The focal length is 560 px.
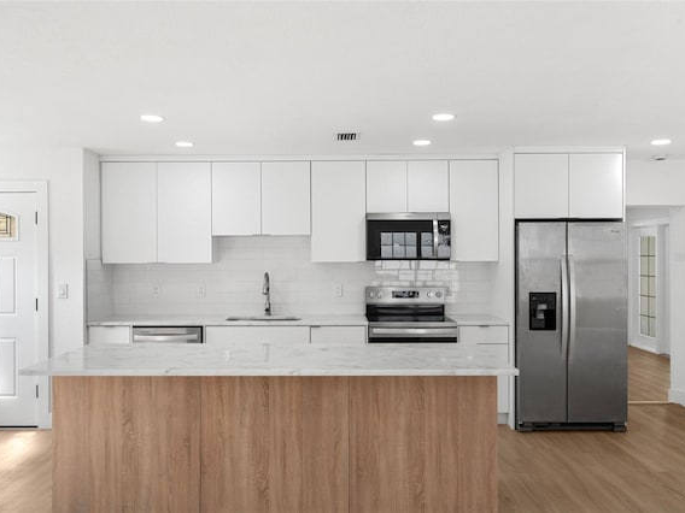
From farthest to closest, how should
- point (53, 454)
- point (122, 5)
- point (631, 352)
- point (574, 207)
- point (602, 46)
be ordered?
point (631, 352) > point (574, 207) > point (53, 454) > point (602, 46) > point (122, 5)

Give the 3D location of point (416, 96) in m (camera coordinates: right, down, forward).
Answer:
(0.43, -0.93, 3.27)

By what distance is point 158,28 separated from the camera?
2.25 metres

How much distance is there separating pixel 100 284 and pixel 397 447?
345 centimetres

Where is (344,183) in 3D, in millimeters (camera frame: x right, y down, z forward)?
(16, -676, 5193)

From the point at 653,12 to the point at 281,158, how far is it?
3.48 metres

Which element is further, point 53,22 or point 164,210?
point 164,210

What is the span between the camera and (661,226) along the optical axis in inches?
334

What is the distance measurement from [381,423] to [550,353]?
94.3 inches

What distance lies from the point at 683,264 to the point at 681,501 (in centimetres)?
291

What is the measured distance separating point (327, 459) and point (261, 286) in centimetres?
279

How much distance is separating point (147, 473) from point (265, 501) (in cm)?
65

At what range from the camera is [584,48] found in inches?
99.1

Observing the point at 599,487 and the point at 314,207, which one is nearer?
the point at 599,487

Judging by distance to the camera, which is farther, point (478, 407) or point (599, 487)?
point (599, 487)

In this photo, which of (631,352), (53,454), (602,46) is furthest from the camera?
(631,352)

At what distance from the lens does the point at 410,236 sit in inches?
202

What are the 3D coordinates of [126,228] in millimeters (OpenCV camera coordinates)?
(-2006, -263, 5153)

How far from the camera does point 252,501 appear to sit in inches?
118

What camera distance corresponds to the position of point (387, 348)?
3.38 metres

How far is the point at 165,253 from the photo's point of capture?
5184 mm

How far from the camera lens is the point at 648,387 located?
21.2 ft

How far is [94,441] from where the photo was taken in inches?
117
